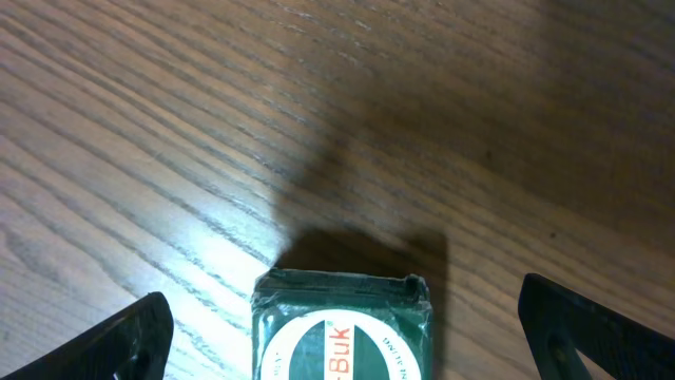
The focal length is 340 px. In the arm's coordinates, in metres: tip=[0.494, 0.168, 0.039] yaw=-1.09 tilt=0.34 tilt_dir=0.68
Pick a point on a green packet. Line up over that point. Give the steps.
Green packet: pixel (343, 322)
Where the gripper would land: (340, 275)
Offset right in the picture ≈ 0.002 m
Offset up in the picture ≈ -0.011 m
Picture right, in the arm's axes = (cos(yaw), sin(yaw)) = (cos(-1.09), sin(-1.09)) = (0.462, -0.887)
Picture up, in the arm's axes = (-sin(yaw), cos(yaw)) = (0.887, 0.462)
Move = offset right × picture right + offset up × picture up = 0.002 × (0.462, -0.887) + (-0.011) × (0.887, 0.462) = (-0.009, -0.007) m
Goal = tip + move = (0.494, 0.168) + (-0.009, -0.007) = (0.485, 0.161) m
Length of the move = √((-0.009)² + (-0.007)²) = 0.011 m
Lined up before moving (within 0.02 m)? 0.011 < 0.02, so yes
